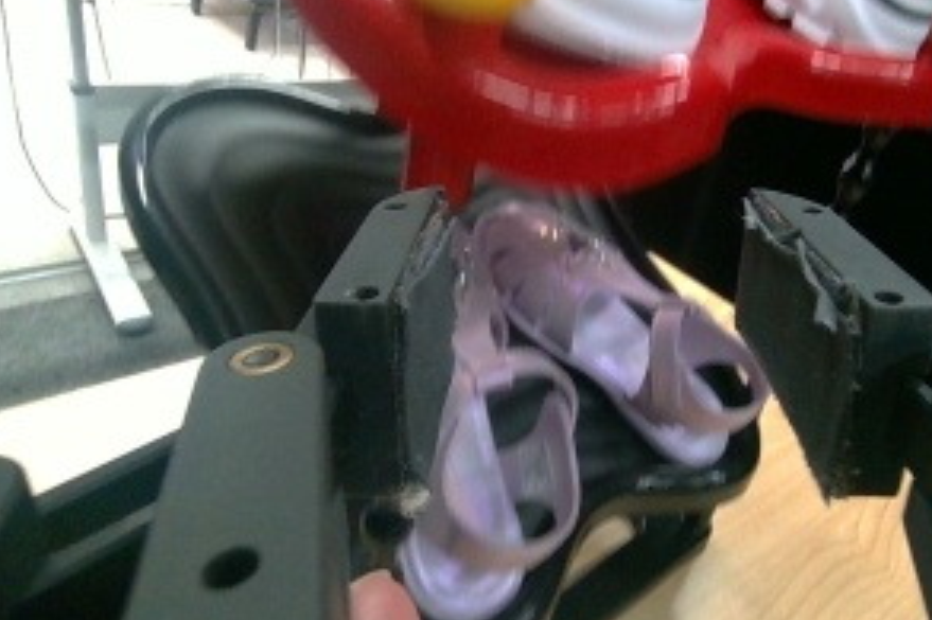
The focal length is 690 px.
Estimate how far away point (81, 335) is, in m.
1.367
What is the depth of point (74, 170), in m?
1.520
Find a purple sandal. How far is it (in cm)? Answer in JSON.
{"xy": [615, 325], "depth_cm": 36.4}
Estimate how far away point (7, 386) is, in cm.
121.6
